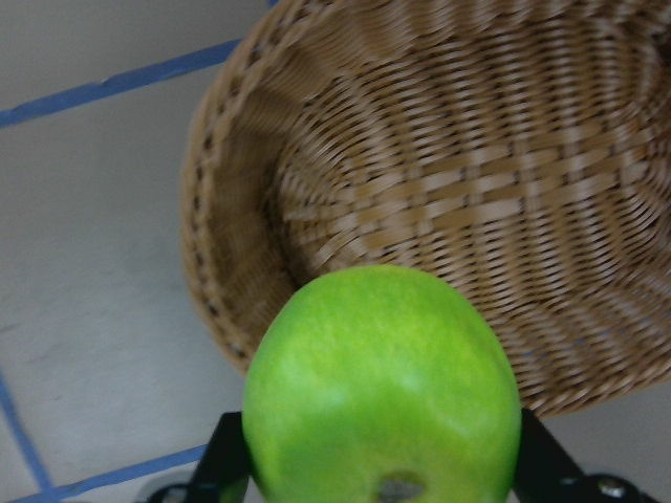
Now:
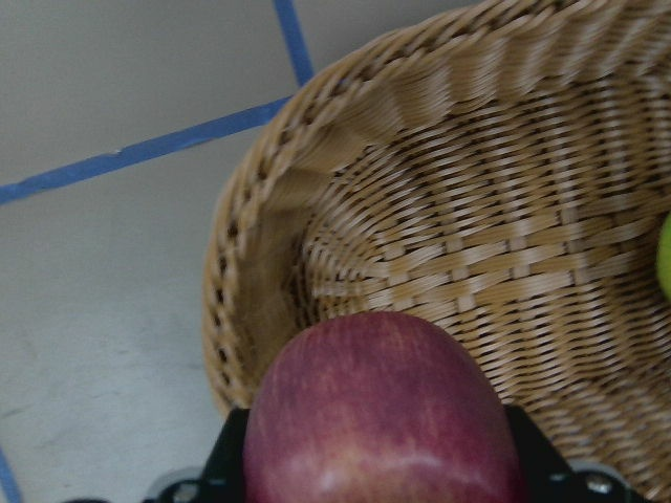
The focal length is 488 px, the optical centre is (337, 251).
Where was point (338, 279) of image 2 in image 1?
[307, 203]
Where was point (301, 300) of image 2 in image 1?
[274, 224]
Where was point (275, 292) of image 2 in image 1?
[249, 212]
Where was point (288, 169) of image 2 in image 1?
[259, 86]
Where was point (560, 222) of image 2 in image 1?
[512, 153]
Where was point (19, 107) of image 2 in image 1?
[9, 37]
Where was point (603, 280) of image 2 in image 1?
[551, 208]
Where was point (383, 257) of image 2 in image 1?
[349, 183]
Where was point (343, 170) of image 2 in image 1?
[313, 100]
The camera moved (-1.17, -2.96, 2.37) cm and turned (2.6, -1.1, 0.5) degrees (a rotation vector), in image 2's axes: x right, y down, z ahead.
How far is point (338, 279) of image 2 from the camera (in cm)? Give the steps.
Same point in image 1: (307, 203)
Lens distortion: small
Without the rotation = (307, 203) rotated by (-2.6, 1.1, -0.5) degrees = (316, 226)
Shift in y = 226 - 279 = -53 px
Pixels from centre = 226 - 251 = -25 px
Depth = (focal length × move down - pixels from centre × move ahead) / shift = (488 × (-2.96) - (-25) × 2.37) / (-53) = (-1444.48 - (-59.25)) / (-53) = -1385.23 / (-53) = 26.1 cm
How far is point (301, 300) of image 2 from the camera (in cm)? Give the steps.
Same point in image 1: (274, 224)
Lens distortion: small
Without the rotation = (274, 224) rotated by (-2.6, 1.1, -0.5) degrees = (283, 247)
Shift in y = 247 - 300 = -53 px
Pixels from centre = 247 - 251 = -4 px
Depth = (focal length × move down - pixels from centre × move ahead) / shift = (488 × (-2.96) - (-4) × 2.37) / (-53) = (-1444.48 - (-9.48)) / (-53) = -1435 / (-53) = 27.1 cm
